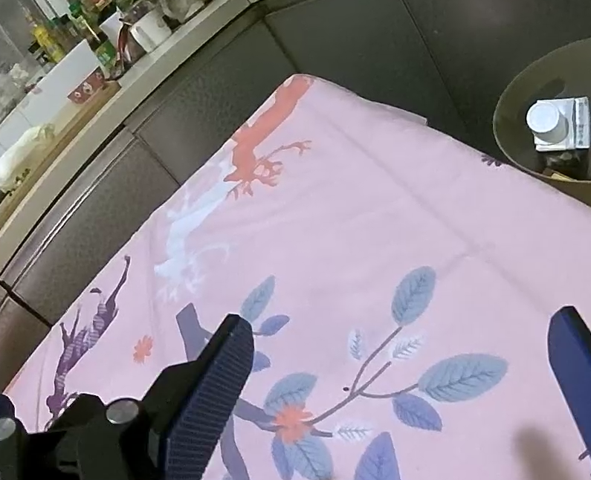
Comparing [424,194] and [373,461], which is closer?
[373,461]

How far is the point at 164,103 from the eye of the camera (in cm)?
83.9

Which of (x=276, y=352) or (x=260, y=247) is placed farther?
(x=260, y=247)

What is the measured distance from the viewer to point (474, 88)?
67.8 centimetres

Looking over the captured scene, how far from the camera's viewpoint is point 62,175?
2.447ft

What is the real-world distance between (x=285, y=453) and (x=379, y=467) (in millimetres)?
63

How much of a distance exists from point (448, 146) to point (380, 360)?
0.165m

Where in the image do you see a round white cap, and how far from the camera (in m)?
(562, 126), 0.292 m

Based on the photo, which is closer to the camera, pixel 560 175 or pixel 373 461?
pixel 373 461

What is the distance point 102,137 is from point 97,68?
0.479 m

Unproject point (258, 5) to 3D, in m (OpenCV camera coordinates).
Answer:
(-0.099, -0.488, 0.879)

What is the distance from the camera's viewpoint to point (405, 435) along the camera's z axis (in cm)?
22.3

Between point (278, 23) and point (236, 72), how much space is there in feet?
0.445

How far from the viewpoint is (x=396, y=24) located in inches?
26.71

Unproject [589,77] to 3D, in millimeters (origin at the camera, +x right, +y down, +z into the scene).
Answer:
(286, -161, 363)

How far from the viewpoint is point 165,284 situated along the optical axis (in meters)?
0.459

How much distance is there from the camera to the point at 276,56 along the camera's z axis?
95.0 cm

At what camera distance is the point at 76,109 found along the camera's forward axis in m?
1.090
